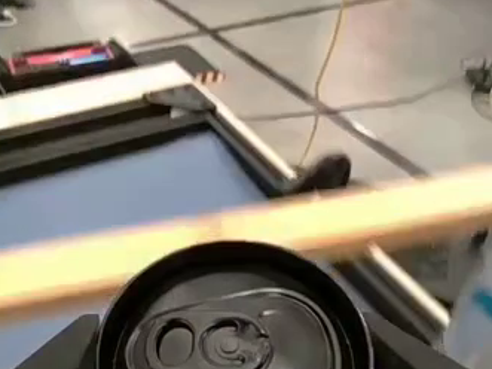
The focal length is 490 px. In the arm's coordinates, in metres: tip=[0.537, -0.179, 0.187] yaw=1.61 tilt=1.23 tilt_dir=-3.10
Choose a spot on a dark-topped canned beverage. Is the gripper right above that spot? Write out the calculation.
Dark-topped canned beverage: at (219, 351)
Where the gripper would land: (225, 338)
Gap right in the image ≈ -0.003 m
Gap up in the image ≈ -0.016 m
Image right, in the arm's axes = (cos(yaw), sin(yaw)) = (cos(1.61), sin(1.61)) = (-0.039, 0.999)
Image up, in the arm's axes = (-sin(yaw), cos(yaw)) = (-0.999, -0.039)
Move = gap right × image right + gap up × image up = -0.003 × (-0.039, 0.999) + (-0.016) × (-0.999, -0.039) = (0.016, -0.002) m
New position = tip + move = (0.537, -0.179) + (0.016, -0.002) = (0.553, -0.181) m
Length of the move = √(0.016² + (-0.002)²) = 0.016 m
Lined up (within 0.02 m)? 0.016 < 0.02, so yes
